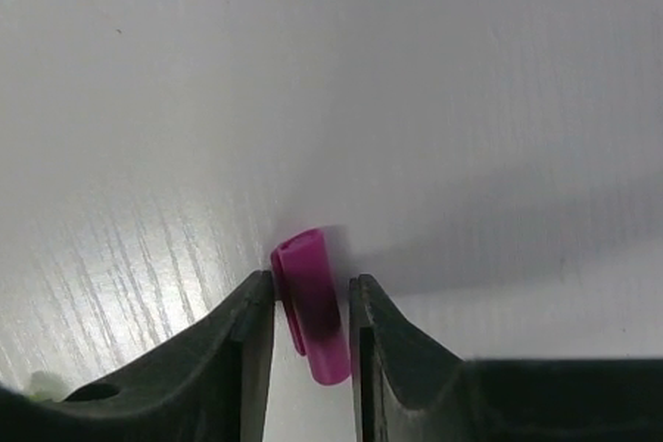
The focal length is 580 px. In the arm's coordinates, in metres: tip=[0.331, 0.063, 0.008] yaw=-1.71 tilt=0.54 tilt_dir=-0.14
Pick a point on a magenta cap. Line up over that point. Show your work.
Magenta cap: at (299, 261)
Where the gripper would land: (323, 279)
Offset right in the image: about -0.006 m
Offset up in the image: about 0.006 m
Image right, in the arm's axes = (cos(yaw), sin(yaw)) = (cos(-1.71), sin(-1.71)) = (-0.139, -0.990)
Image up, in the arm's axes = (-sin(yaw), cos(yaw)) = (0.990, -0.139)
Move = offset right * image right + offset up * image up = -0.006 * (-0.139, -0.990) + 0.006 * (0.990, -0.139) = (0.007, 0.005) m
New position = tip + move = (0.331, 0.063) + (0.007, 0.005) = (0.338, 0.068) m
Length of the move = sqrt(0.007^2 + 0.005^2) = 0.009 m
Lined up to begin with (within 0.02 m)? 0.009 < 0.02, so yes
